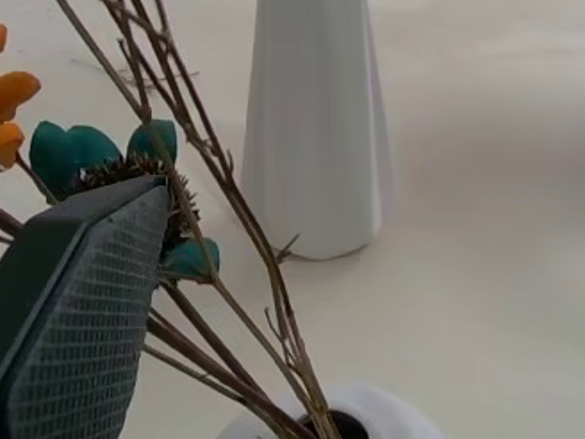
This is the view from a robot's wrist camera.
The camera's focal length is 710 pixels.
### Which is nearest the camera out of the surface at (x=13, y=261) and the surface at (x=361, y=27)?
the surface at (x=13, y=261)

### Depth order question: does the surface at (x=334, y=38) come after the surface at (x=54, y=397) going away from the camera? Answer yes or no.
yes

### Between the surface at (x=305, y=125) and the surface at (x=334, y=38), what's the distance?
4.1 cm

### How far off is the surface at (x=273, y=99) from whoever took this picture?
30.6 cm

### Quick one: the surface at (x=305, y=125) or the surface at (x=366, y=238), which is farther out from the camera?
the surface at (x=366, y=238)

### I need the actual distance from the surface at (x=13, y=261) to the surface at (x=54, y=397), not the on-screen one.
1.5 cm

